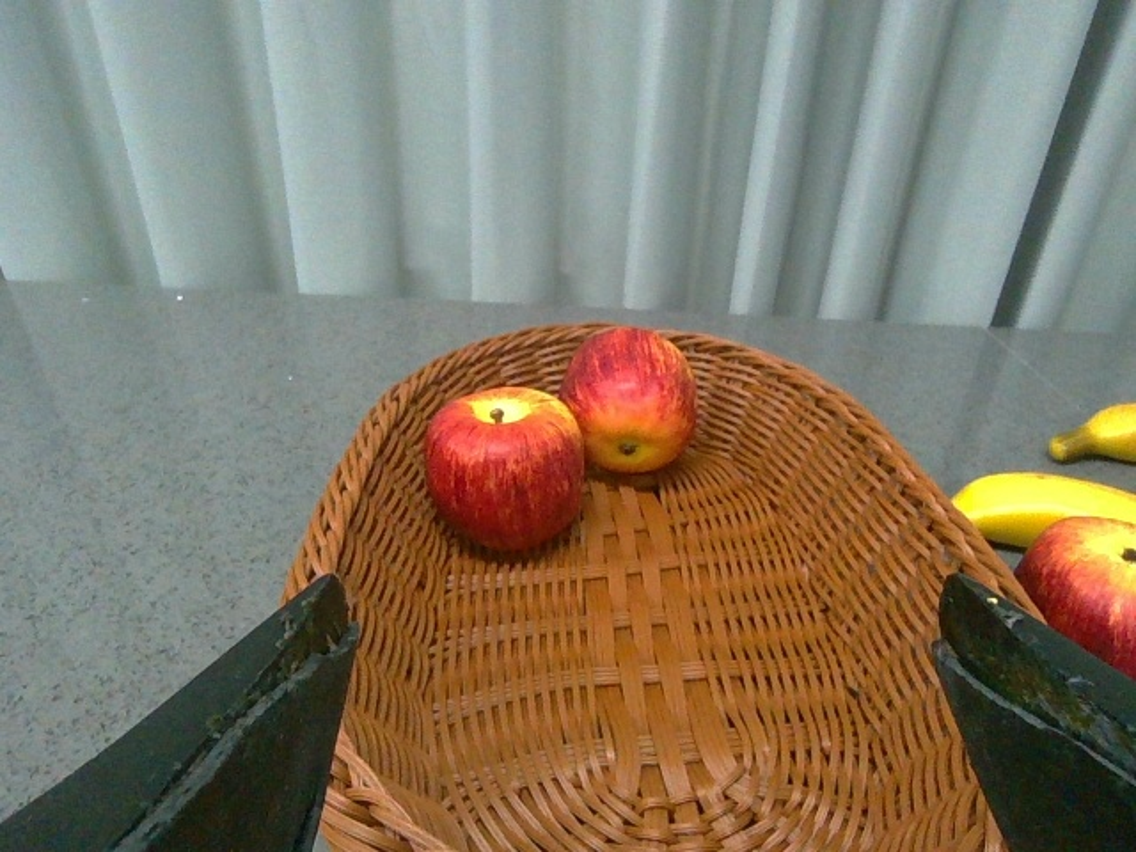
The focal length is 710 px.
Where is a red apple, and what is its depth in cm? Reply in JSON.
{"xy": [503, 444], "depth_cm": 29.4}
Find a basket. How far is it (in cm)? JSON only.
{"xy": [700, 673], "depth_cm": 26.9}
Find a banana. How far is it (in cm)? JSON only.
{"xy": [1012, 506], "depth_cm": 34.9}
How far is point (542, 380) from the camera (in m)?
0.417
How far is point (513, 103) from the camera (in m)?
0.576
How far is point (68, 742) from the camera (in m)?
0.249
